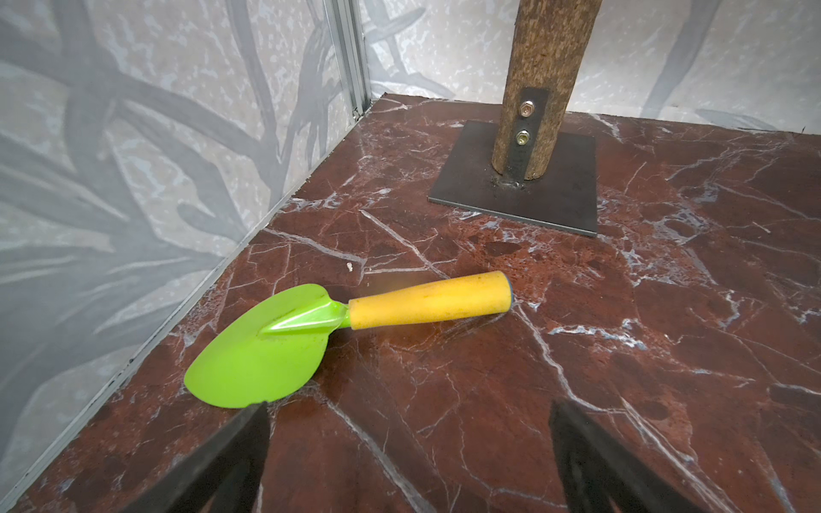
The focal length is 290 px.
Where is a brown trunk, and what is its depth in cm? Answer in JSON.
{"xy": [554, 24], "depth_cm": 18.6}
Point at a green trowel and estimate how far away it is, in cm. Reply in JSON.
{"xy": [261, 358], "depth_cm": 16.7}
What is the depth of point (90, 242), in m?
0.205
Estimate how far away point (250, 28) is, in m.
0.281
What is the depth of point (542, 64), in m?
0.202
